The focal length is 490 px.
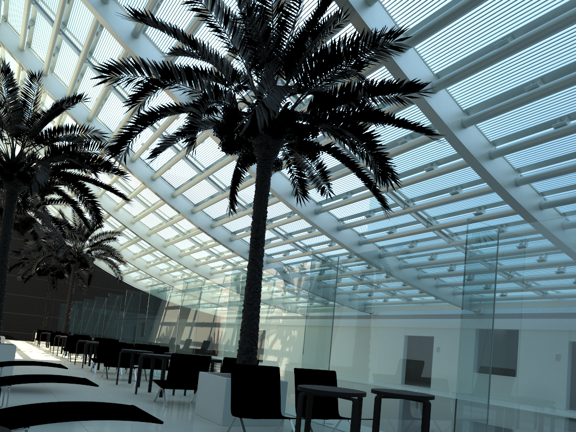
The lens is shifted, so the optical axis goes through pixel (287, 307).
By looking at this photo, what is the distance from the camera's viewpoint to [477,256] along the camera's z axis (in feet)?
16.9

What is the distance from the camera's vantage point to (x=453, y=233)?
13921mm

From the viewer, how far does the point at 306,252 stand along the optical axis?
1847cm

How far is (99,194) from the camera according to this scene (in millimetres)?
22996

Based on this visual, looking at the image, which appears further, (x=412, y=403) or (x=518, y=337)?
(x=412, y=403)

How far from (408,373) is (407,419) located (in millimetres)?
573

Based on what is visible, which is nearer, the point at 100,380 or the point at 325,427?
the point at 325,427

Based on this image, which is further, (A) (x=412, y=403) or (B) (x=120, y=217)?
(B) (x=120, y=217)

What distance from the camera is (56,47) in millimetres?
15497

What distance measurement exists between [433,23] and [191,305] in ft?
26.2

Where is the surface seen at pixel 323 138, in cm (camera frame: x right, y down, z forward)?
(89, -423, 1227)

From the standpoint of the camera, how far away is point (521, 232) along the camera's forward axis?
202 inches

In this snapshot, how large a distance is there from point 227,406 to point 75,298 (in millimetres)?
31138

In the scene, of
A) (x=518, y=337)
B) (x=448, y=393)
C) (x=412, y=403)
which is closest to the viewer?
(x=518, y=337)

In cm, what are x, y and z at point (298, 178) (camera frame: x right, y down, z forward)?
(22, -256, 976)

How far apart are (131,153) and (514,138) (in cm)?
1350

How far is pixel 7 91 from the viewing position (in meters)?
10.0

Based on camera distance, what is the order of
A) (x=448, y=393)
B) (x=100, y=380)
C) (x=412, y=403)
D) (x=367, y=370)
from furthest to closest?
1. (x=100, y=380)
2. (x=367, y=370)
3. (x=412, y=403)
4. (x=448, y=393)

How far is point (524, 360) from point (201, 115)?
15.7 feet

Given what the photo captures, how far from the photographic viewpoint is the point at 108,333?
1951 centimetres

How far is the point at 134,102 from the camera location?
7.87 m

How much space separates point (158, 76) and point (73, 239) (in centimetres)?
1783

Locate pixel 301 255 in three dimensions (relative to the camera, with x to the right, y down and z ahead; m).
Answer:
(0.53, -1.99, 18.73)
